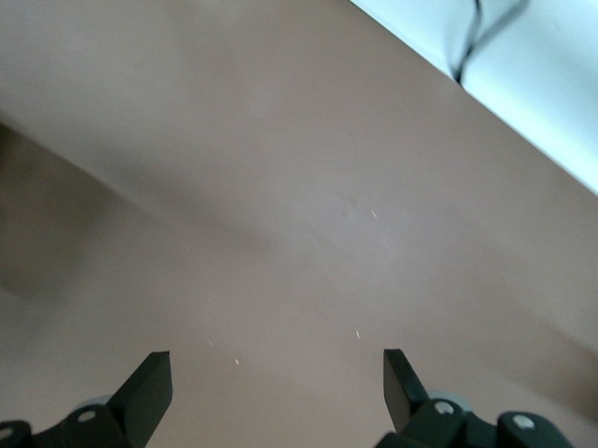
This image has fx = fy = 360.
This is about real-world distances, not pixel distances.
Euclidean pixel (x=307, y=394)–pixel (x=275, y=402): 0.047 m
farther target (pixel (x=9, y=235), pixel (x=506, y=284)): Pixel (x=506, y=284)
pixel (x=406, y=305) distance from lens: 0.514 m
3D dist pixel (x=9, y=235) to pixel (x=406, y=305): 0.526 m
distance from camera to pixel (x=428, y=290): 0.515 m
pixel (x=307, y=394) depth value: 0.512 m
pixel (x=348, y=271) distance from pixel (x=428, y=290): 0.122 m
